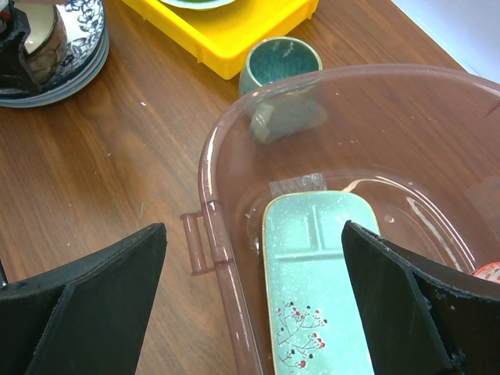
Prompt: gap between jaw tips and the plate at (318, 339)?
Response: about 0.229 meters

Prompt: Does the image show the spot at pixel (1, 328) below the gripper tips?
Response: yes

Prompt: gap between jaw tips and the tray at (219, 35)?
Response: about 0.432 meters

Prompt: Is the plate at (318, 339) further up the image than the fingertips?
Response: no

